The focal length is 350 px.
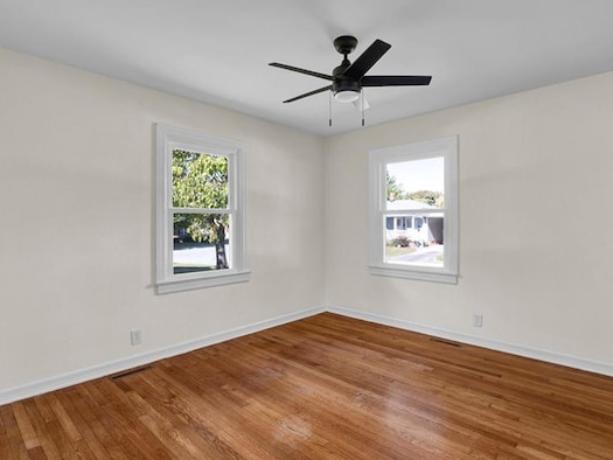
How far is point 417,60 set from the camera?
9.03 ft

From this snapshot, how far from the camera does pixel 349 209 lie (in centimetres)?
497

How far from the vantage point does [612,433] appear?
2124mm

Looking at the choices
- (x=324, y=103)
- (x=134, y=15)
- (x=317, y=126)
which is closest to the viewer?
(x=134, y=15)

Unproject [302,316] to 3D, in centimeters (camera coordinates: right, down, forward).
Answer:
(-4, 120, 491)

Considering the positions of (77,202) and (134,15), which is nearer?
(134,15)

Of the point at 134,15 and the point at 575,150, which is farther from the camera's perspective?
the point at 575,150

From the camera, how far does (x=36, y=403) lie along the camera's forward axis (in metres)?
2.69

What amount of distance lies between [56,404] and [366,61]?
3.19 meters

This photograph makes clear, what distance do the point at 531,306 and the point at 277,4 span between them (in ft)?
11.2

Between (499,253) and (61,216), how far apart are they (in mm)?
4038

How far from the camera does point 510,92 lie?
339cm

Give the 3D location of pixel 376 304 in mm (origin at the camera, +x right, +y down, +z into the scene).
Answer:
(939, 983, 4650)

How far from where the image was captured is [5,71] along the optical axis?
106 inches

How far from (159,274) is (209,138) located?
1.53 metres

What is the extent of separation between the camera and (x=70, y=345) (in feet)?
9.84

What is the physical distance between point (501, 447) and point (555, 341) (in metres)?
1.70

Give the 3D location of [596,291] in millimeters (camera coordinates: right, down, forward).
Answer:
(2556, 540, 2981)

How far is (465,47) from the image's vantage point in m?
2.53

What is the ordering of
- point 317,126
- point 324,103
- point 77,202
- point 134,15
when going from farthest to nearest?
point 317,126 > point 324,103 > point 77,202 > point 134,15

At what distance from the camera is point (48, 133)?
9.44ft

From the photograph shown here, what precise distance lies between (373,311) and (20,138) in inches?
158
